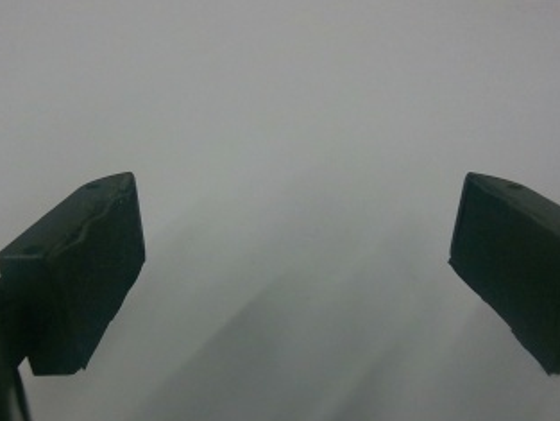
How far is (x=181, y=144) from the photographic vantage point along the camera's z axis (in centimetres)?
16.9

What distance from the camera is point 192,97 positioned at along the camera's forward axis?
0.19 meters

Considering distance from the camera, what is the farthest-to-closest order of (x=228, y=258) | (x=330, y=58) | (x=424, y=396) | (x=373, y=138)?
(x=330, y=58)
(x=373, y=138)
(x=228, y=258)
(x=424, y=396)

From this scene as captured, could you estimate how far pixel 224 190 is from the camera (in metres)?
0.15

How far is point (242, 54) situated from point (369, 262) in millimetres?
134

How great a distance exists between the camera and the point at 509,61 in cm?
18.9

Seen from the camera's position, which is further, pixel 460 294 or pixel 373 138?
pixel 373 138

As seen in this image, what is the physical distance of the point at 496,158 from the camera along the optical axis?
155 millimetres

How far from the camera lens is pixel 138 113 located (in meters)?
0.18

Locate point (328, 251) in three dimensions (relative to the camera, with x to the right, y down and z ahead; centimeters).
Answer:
(1.7, 1.4, 13.4)

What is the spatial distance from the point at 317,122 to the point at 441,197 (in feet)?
0.20

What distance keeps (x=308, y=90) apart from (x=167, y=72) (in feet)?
0.25

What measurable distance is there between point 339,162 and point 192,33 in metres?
0.13

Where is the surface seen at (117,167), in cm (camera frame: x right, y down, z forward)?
(-6.9, -1.8, 16.2)

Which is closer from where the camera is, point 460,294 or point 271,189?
point 460,294

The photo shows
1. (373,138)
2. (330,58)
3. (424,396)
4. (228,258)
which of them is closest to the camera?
(424,396)

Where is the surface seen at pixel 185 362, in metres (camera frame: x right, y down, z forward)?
(-0.028, 0.045, 0.114)

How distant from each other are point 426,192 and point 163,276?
0.10 metres

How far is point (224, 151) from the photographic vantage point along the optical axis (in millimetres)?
165

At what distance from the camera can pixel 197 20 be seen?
22.7cm

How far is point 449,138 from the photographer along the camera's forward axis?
0.16 metres

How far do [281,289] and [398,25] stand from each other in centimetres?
16.5

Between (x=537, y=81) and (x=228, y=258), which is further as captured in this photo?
(x=537, y=81)
